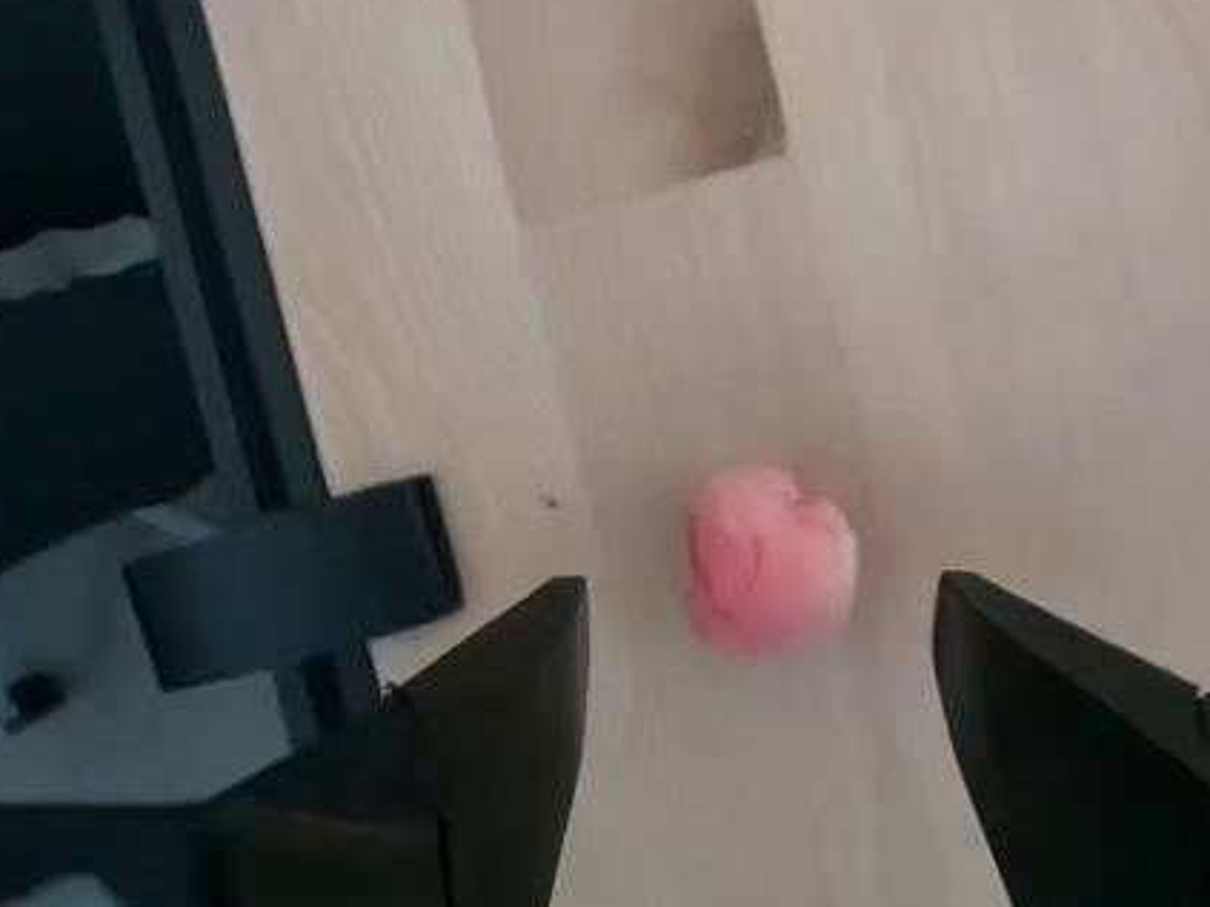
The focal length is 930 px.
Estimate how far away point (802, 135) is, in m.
0.150
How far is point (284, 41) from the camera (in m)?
0.156
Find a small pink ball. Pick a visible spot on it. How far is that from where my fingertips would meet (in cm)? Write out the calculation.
Where the fingertips would meet: at (759, 612), depth: about 10.9 cm
Small pink ball: at (770, 539), depth: about 13.3 cm
Ahead = object depth - fingertip depth = 13.3 - 10.9 = 2.4 cm
Right of the fingertips: about 0.4 cm
Down from the fingertips: about -0.6 cm
Straight-line distance = sqrt(ahead^2 + right^2 + down^2) = sqrt(2.4^2 + 0.4^2 + (-0.6)^2) = 2.5 cm
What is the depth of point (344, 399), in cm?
15.9
